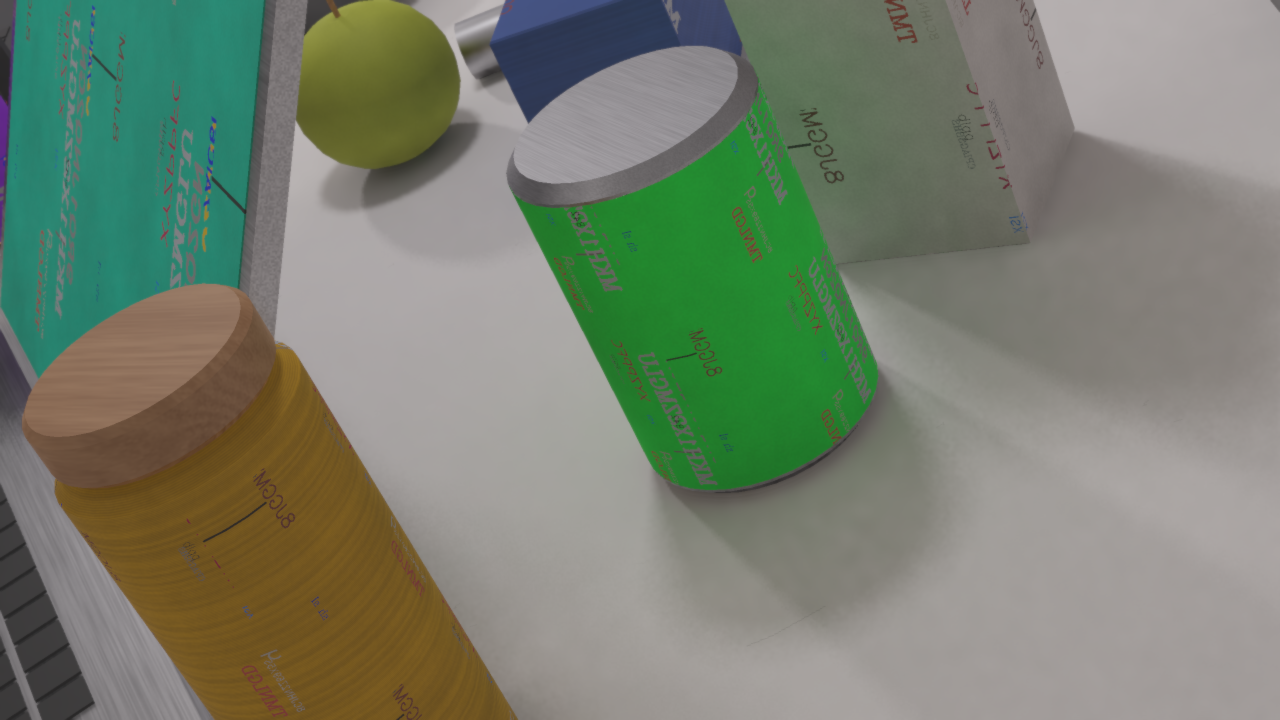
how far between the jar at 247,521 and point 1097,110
The 3D distance between the jar at 247,521 and point 1097,110 comes to 35.0 cm.
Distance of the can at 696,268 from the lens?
In camera coordinates, the can at 696,268 has a depth of 52.8 cm.
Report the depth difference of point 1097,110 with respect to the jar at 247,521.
Point 1097,110 is more remote from the camera than the jar at 247,521 by 22.7 cm.
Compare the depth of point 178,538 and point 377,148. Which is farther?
From the camera's viewpoint, the farther of point 178,538 and point 377,148 is point 377,148.
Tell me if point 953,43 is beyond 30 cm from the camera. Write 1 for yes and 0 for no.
1
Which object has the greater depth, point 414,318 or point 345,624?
Of point 414,318 and point 345,624, the one sitting further away is point 414,318.
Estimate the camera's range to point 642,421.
From the lens, point 642,421 is about 57.0 cm away.
